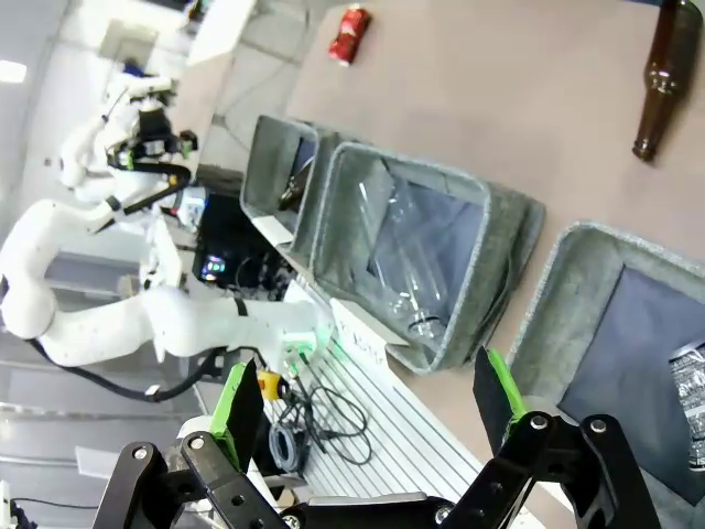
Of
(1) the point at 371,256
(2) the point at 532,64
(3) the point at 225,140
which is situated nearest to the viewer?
(2) the point at 532,64

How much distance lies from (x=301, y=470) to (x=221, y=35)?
1.98 metres

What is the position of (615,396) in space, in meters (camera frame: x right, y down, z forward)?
(0.261, 0.123, 0.328)

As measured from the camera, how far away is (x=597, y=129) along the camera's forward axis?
37.2cm

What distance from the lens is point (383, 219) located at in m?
0.62

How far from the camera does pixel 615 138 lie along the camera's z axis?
0.35 metres

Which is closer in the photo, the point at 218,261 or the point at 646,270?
the point at 646,270

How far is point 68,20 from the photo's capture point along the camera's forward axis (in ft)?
10.74

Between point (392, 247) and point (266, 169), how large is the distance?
0.41 meters

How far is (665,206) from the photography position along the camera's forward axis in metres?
0.31

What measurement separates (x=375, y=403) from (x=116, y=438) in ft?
10.35

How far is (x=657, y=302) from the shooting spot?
1.002 ft

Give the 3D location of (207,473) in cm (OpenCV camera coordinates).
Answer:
(-3.7, 5.1, 8.9)

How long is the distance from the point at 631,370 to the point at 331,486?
0.75 meters

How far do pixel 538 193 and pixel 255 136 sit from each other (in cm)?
60.7

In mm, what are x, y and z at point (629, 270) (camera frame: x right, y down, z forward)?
(271, -2, 330)

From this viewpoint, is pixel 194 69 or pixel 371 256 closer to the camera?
pixel 371 256

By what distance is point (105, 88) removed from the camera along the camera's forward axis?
4.08m

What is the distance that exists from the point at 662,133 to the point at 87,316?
0.99 meters

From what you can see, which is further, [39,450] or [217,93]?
[39,450]

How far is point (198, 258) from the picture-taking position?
2569 mm

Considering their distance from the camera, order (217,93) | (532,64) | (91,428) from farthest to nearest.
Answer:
(91,428), (217,93), (532,64)

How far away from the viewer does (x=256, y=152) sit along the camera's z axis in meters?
0.83
